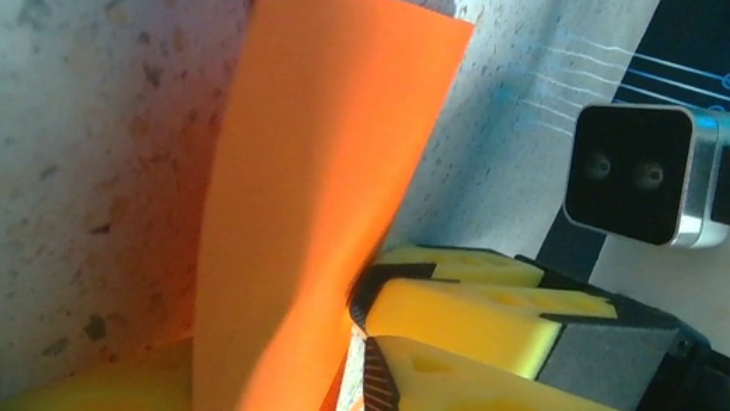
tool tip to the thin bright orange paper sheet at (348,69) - 0.053 meters
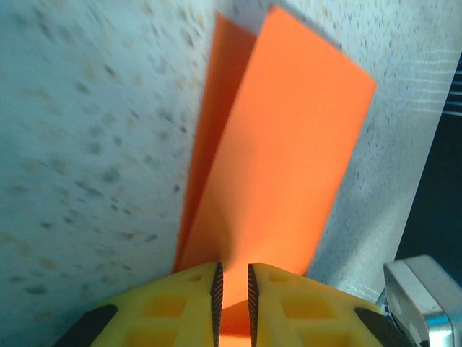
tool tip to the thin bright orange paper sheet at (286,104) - 0.062 meters
